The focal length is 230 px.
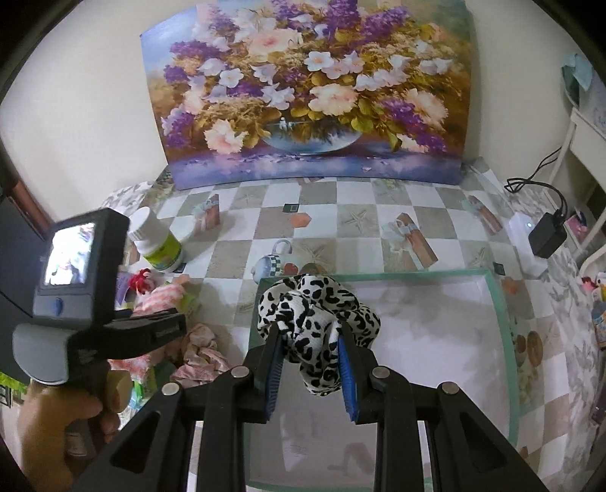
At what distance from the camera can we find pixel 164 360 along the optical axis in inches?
9.10

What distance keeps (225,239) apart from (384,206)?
25.6cm

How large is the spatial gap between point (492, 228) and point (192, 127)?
577mm

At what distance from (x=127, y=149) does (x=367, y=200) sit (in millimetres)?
655

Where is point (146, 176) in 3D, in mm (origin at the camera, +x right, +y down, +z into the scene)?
(-465, -261, 522)

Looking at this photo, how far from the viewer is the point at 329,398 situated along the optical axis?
21.2 cm

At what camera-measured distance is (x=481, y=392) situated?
0.182m

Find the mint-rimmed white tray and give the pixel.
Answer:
[505, 326]

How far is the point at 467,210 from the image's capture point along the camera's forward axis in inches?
12.91

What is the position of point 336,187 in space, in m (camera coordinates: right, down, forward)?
(0.051, -0.137, 0.385)

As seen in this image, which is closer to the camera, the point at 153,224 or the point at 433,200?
the point at 153,224

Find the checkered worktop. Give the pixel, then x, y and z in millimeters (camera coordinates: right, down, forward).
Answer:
(341, 216), at (52, -76, 344)

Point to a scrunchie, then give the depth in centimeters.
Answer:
[316,321], 10.8 centimeters

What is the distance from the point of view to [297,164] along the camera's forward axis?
0.396 metres

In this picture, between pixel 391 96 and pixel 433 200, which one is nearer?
pixel 391 96

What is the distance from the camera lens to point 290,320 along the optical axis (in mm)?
113

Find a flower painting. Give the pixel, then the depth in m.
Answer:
(311, 94), 0.302 m

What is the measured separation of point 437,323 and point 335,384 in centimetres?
19.0

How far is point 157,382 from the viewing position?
0.657 ft

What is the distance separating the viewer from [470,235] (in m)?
0.299

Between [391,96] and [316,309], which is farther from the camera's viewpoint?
[391,96]
